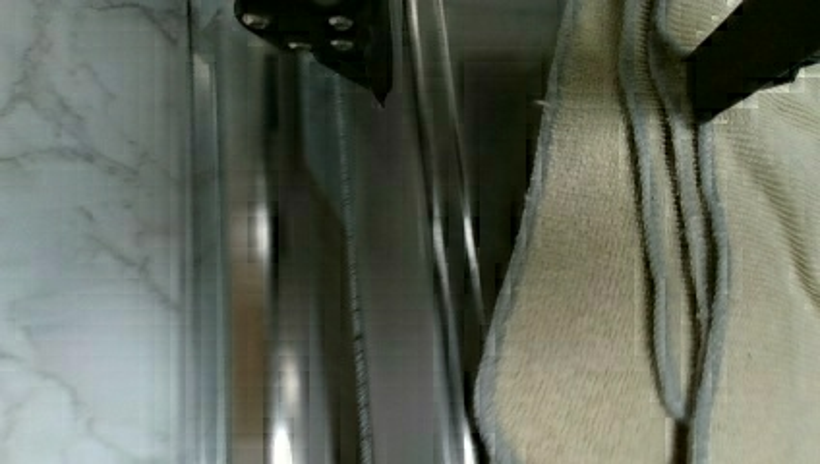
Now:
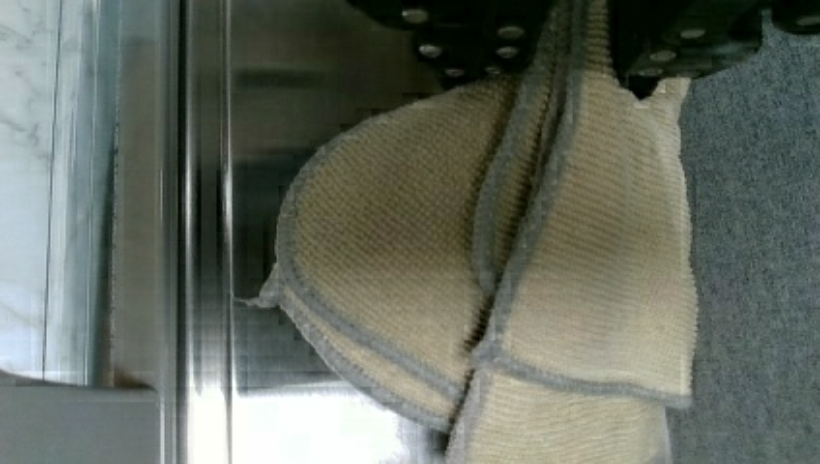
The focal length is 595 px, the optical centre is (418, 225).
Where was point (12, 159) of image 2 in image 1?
[125, 295]
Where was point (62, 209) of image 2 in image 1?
[174, 343]
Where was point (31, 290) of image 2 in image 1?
[148, 431]
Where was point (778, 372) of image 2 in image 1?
out of view
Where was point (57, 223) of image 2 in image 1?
[170, 357]
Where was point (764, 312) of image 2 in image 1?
out of view
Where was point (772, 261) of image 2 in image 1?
out of view
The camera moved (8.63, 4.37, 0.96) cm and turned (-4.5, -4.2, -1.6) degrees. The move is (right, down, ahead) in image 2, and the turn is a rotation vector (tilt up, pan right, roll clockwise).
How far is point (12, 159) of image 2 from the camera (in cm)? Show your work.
Match in image 1: (125, 295)
Lens distortion: small
Without the rotation = (125, 295) rotated by (4.5, 4.2, 1.6) degrees = (178, 239)
Disparity in x = 178 - 12 = 166 px
Pixels from centre = 178 - 418 = -240 px
Depth = (focal length * move right - pixels from centre * move ahead) / disparity = (595 * 8.63 - (-240) * 0.96) / 166 = (5134.85 - (-230.4)) / 166 = 5365.25 / 166 = 32.3 cm
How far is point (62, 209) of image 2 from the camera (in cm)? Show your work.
Match in image 1: (174, 343)
Lens distortion: small
Without the rotation = (174, 343) rotated by (4.5, 4.2, 1.6) degrees = (224, 287)
Disparity in x = 224 - 62 = 162 px
Pixels from centre = 224 - 418 = -194 px
Depth = (focal length * move right - pixels from centre * move ahead) / disparity = (595 * 8.63 - (-194) * 0.96) / 162 = (5134.85 - (-186.24)) / 162 = 5321.09 / 162 = 32.8 cm
